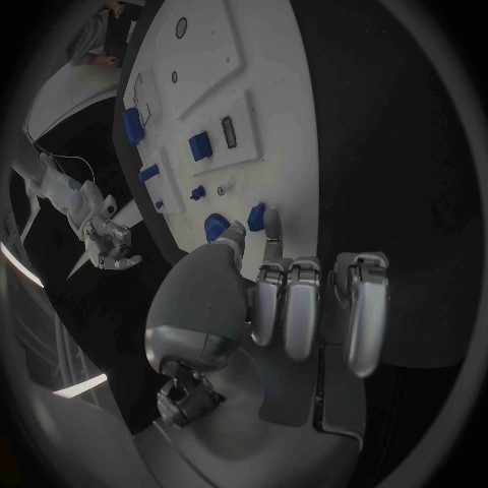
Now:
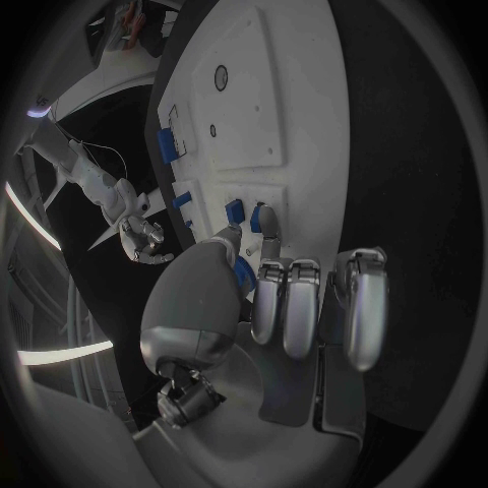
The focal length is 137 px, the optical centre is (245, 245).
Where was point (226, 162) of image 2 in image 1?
[188, 99]
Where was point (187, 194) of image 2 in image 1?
[154, 167]
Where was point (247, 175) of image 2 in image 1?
[209, 104]
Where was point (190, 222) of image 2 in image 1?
[160, 203]
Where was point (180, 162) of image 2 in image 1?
[146, 140]
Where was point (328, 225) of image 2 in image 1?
[299, 106]
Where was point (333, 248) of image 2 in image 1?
[311, 132]
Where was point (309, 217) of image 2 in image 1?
[277, 109]
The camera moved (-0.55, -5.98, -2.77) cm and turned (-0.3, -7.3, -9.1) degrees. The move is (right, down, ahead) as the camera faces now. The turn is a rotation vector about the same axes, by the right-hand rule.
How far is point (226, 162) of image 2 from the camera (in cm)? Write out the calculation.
Match in image 1: (188, 99)
Lens distortion: too large to triangulate
Depth by eye ≈ 14.1 cm
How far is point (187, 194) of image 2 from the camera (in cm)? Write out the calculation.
Match in image 1: (154, 167)
Lens distortion: too large to triangulate
Depth by eye ≈ 24.5 cm
